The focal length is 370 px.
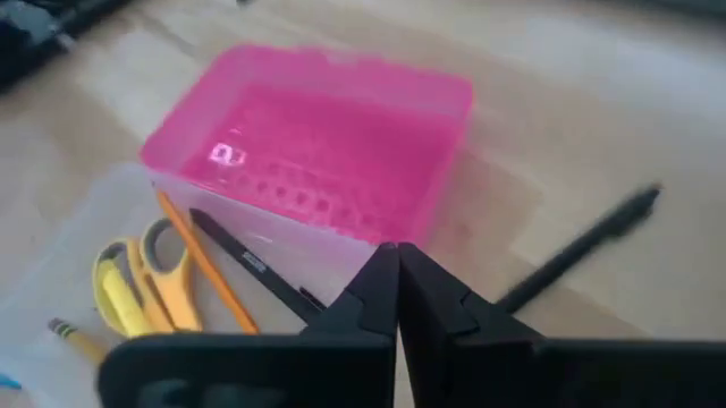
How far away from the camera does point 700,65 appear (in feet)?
0.85

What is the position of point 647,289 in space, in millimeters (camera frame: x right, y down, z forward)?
(149, 46, 192)

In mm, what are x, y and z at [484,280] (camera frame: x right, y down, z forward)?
(70, 44, 210)

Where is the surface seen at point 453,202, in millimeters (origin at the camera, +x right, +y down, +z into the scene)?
(59, 0, 240)

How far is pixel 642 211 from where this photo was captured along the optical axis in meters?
0.21

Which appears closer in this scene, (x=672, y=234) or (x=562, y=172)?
(x=672, y=234)

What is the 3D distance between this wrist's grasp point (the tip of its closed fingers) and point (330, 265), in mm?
110

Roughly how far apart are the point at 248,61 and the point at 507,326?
316 millimetres

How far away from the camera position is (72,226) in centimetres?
29.1

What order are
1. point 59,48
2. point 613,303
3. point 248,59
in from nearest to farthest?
point 613,303 → point 248,59 → point 59,48

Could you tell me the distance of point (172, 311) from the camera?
8.70 inches

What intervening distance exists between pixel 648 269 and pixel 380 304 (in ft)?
0.65

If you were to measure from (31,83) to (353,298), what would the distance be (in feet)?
1.75

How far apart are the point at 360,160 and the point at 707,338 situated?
21.3 cm

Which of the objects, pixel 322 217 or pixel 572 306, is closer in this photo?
pixel 572 306

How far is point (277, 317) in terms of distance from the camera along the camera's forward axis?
8.46 inches

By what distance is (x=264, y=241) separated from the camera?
234mm

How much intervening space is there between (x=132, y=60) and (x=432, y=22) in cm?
32.5

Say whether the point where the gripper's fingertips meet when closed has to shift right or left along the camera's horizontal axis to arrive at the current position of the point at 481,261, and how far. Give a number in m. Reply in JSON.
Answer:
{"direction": "right", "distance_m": 0.059}

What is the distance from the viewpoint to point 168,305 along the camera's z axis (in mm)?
224

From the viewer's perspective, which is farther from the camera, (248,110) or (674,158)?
(248,110)

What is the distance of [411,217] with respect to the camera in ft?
0.77

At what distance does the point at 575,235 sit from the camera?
0.700ft

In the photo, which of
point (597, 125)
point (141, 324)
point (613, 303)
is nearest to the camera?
point (613, 303)

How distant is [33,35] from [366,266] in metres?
0.55

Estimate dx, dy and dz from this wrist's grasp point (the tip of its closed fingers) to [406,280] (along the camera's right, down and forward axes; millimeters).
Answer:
(0, 0, -22)

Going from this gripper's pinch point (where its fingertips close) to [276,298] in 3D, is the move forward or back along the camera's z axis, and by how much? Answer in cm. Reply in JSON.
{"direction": "forward", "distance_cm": 11.2}
